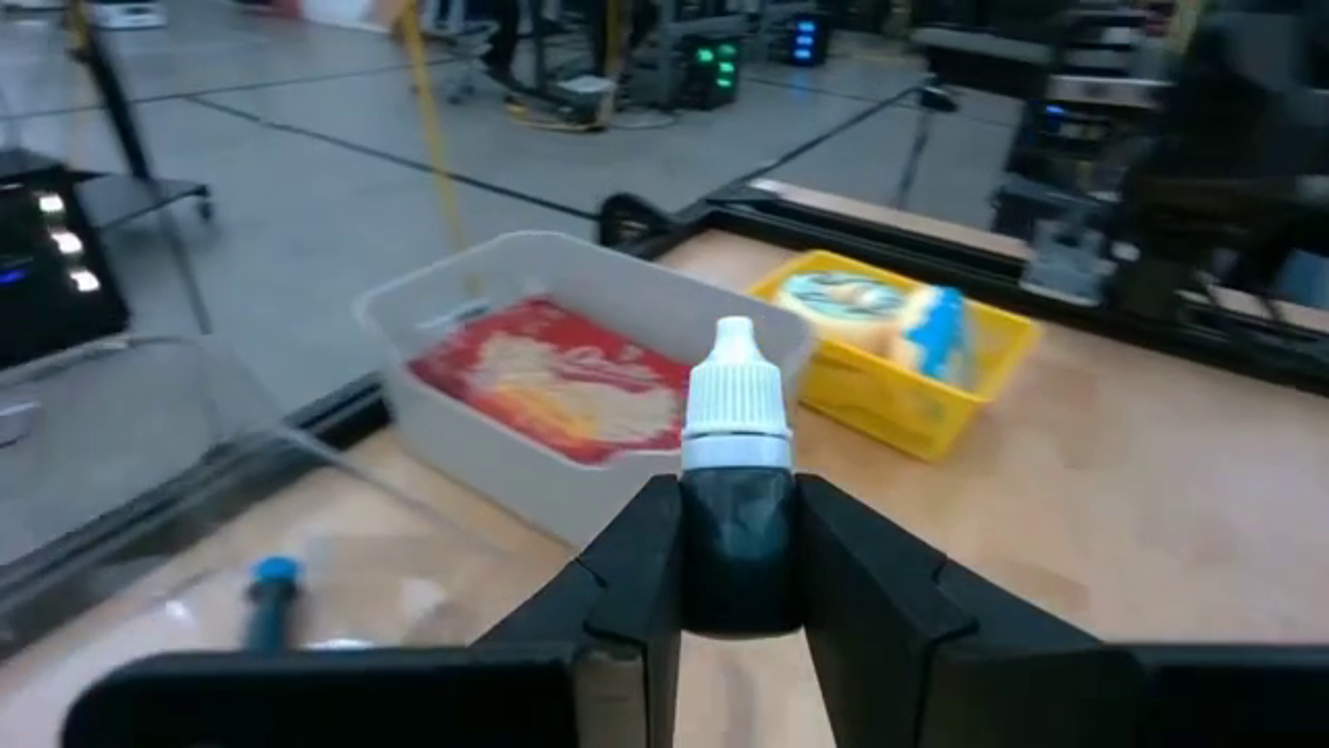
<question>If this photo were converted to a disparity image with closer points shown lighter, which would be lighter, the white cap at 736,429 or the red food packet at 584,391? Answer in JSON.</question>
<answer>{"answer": "the white cap"}</answer>
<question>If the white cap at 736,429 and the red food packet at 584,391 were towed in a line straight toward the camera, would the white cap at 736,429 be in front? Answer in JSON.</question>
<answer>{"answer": "yes"}</answer>
